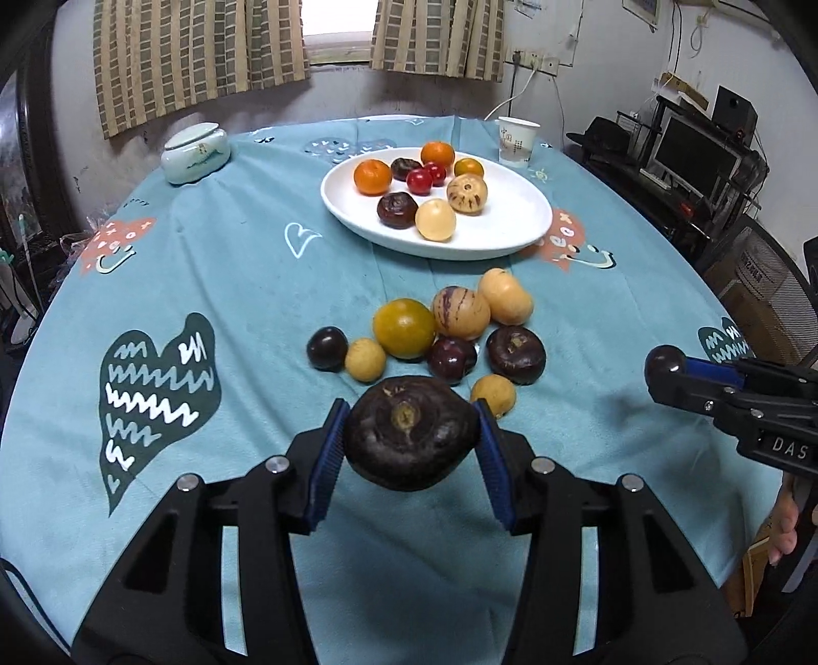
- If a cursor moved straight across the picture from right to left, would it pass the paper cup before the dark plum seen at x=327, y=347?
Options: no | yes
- yes
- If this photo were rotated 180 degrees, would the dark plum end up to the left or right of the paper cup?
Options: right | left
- right
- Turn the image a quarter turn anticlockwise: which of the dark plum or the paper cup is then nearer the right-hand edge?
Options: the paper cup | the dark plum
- the dark plum
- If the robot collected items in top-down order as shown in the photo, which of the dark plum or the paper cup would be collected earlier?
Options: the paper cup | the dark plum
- the paper cup
